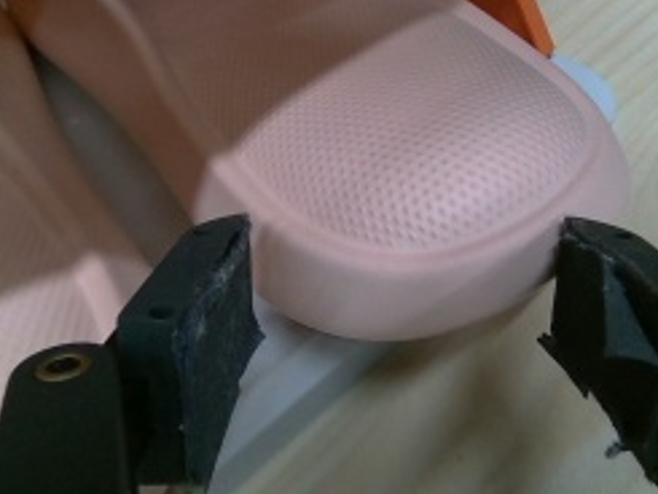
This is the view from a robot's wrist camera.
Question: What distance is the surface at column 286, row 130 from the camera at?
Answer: 10.9 centimetres.

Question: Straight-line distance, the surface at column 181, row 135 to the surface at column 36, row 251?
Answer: 3.7 centimetres.

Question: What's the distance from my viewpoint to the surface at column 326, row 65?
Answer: 12.3 centimetres.

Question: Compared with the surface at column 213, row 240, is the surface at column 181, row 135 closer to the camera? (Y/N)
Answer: N.

